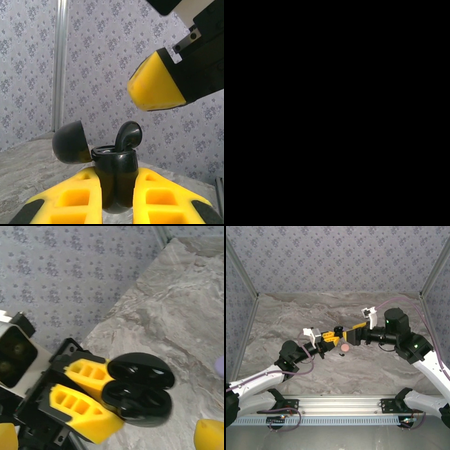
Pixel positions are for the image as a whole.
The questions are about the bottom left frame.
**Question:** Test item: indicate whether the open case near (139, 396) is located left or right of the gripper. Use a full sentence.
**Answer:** In the photo, the open case near (139, 396) is found to the right of the gripper.

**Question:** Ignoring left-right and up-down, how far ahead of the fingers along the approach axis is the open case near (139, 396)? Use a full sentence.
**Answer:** Ignoring sideways offset, the open case near (139, 396) is ahead of the fingertips along the tool axis by 1.7 in.

